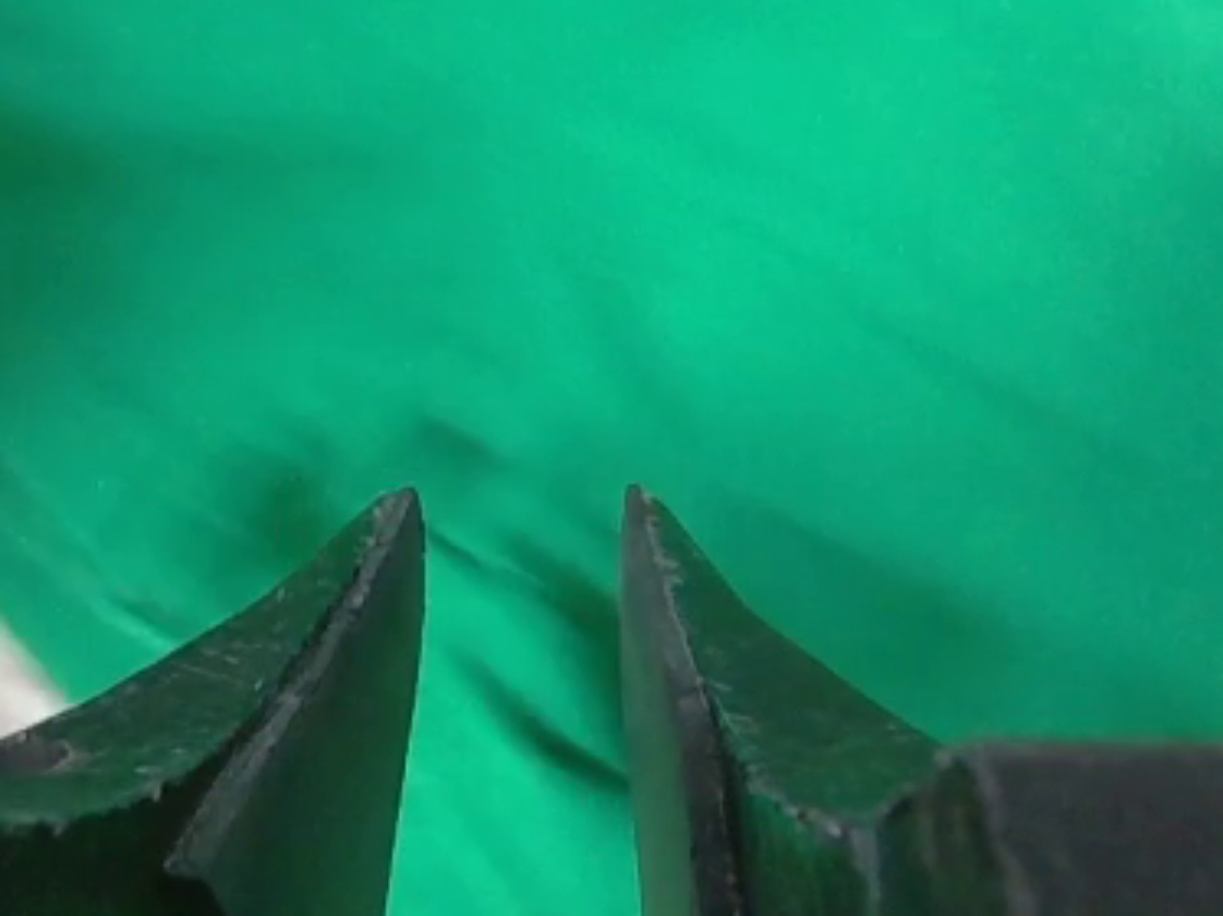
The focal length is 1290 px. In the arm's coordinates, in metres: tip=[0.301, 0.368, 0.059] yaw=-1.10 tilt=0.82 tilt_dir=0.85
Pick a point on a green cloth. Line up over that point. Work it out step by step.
Green cloth: at (511, 50)
Where the gripper would land: (628, 466)
Error right in the picture: about -0.016 m
Error up in the picture: about 0.059 m
Picture right, in the arm's axes = (cos(yaw), sin(yaw)) = (cos(-1.10), sin(-1.10)) = (0.454, -0.891)
Picture up, in the arm's axes = (-sin(yaw), cos(yaw)) = (0.891, 0.454)
Move = error right * picture right + error up * picture up = -0.016 * (0.454, -0.891) + 0.059 * (0.891, 0.454) = (0.045, 0.041) m
Target = tip + move = (0.301, 0.368) + (0.045, 0.041) = (0.346, 0.409) m
Length of the move = sqrt(0.045^2 + 0.041^2) = 0.061 m
Already lined up (within 0.02 m)? 0.061 >= 0.02, so no
